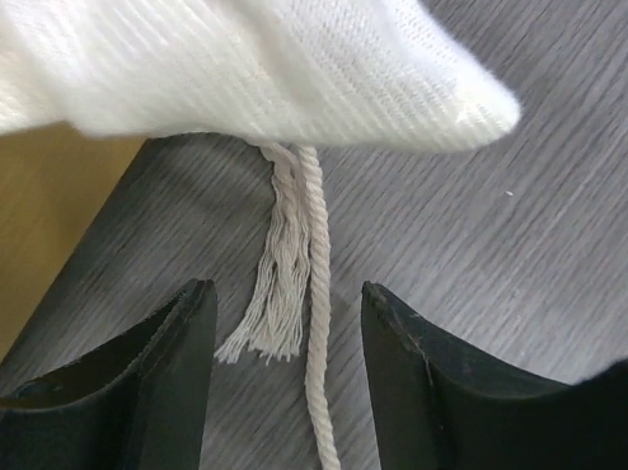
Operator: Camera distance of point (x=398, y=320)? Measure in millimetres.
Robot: Around 109 millimetres.
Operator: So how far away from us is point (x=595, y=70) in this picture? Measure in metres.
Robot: It's about 0.185 metres away.
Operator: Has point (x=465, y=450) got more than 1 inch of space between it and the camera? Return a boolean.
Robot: true
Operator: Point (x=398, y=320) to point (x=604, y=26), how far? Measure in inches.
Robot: Looks like 6.0 inches.
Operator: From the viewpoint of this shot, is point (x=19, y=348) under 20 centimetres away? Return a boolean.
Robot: true
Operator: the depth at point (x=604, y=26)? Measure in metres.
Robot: About 0.187 metres.
